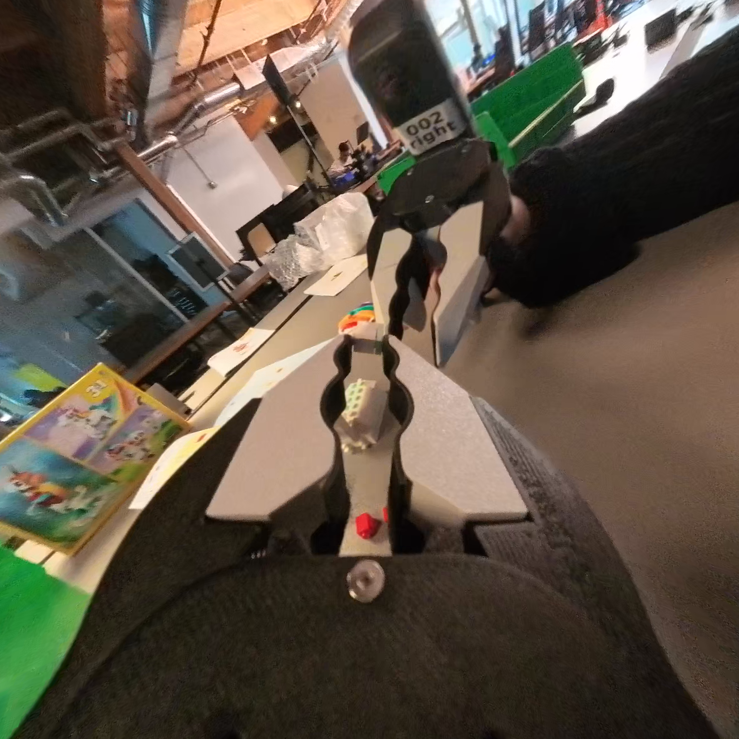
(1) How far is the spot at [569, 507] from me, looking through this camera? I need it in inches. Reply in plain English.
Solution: It's 2.6 inches away.
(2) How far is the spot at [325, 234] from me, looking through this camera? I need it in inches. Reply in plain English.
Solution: It's 25.6 inches away.
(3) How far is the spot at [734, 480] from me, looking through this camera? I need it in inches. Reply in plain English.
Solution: It's 4.4 inches away.
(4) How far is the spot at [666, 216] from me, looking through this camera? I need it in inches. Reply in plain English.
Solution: It's 9.1 inches away.
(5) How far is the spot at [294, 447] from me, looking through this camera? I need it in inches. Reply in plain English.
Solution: It's 3.1 inches away.
